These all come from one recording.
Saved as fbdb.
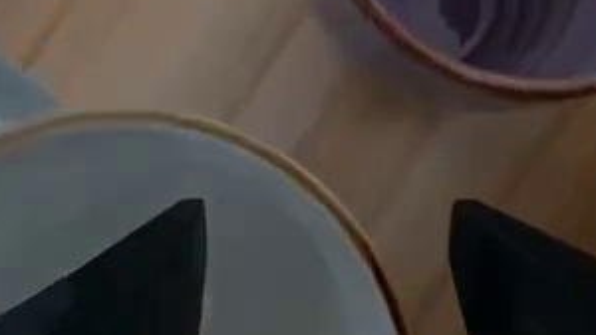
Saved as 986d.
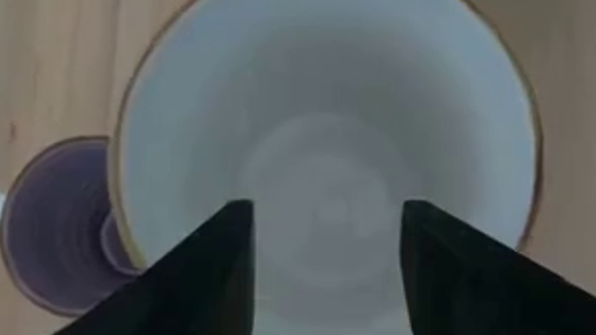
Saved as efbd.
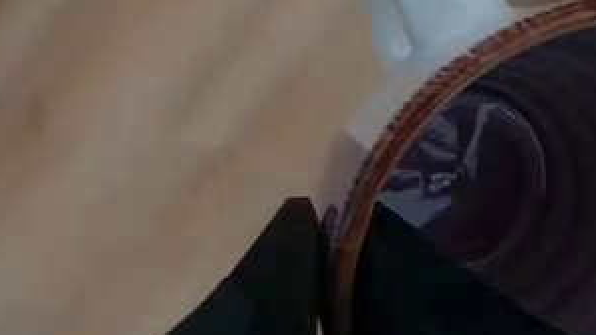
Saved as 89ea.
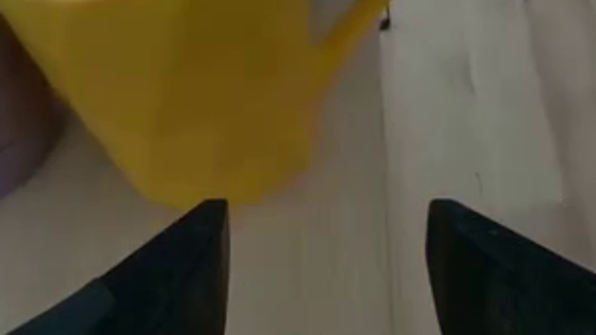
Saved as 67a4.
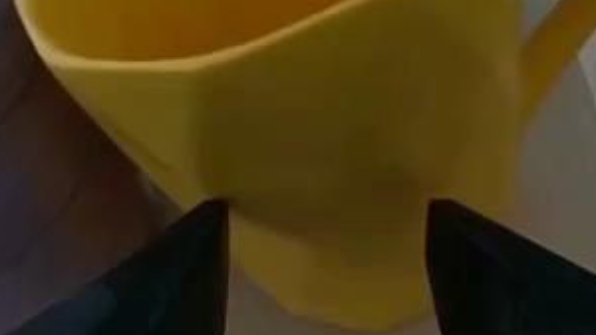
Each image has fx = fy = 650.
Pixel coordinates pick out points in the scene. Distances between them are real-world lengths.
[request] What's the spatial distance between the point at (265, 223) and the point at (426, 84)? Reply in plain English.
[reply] Looks like 4.0 cm.
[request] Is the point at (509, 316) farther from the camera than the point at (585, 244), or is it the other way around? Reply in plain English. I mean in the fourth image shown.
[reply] Farther: the point at (585, 244)
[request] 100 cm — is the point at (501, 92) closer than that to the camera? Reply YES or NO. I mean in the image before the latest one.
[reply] YES
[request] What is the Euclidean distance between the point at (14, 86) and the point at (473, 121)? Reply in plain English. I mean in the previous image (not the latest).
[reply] Around 28.9 cm, point to point.
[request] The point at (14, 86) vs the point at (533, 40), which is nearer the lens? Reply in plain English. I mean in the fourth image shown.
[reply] The point at (14, 86) is nearer the lens.
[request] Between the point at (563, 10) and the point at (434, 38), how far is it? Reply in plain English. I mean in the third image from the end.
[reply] That's roughly 1.9 cm.
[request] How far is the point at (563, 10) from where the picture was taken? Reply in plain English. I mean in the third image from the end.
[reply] Roughly 8.4 cm from the viewpoint.
